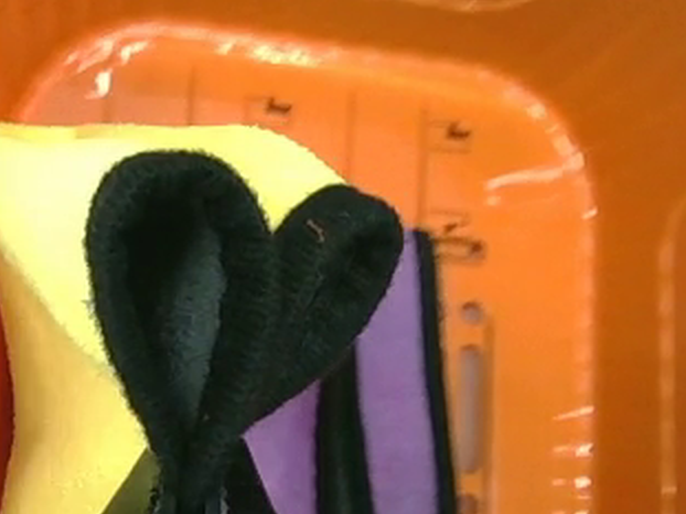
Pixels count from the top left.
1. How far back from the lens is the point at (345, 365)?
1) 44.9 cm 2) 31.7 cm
2
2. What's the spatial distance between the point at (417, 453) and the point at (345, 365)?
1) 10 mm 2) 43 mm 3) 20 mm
2
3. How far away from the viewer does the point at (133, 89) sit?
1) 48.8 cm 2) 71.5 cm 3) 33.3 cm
3
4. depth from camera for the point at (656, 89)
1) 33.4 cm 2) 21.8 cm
1
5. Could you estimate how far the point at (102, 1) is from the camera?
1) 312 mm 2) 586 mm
1
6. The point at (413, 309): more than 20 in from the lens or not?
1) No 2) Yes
1
